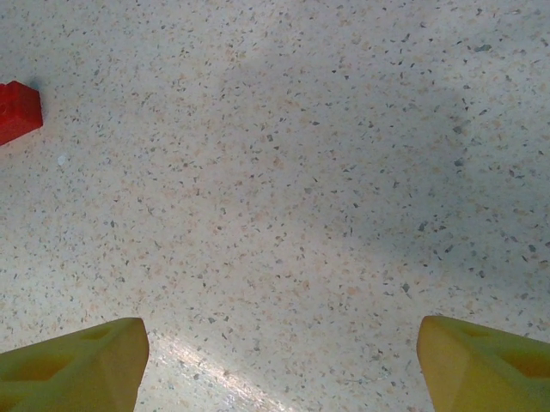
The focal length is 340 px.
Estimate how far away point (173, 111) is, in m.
0.225
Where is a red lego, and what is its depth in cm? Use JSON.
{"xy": [17, 111], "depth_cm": 24.8}
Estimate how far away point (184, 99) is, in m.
0.223
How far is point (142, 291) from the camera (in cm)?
21.5
